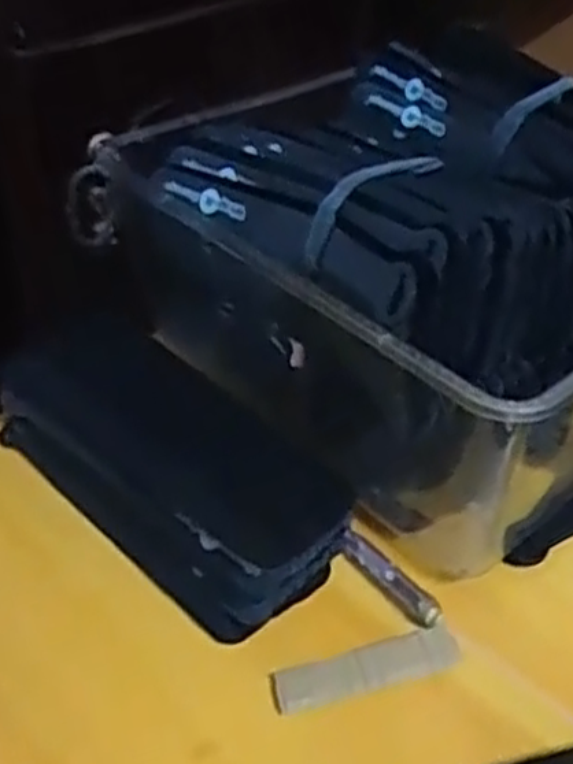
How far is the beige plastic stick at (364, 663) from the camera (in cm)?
42.8
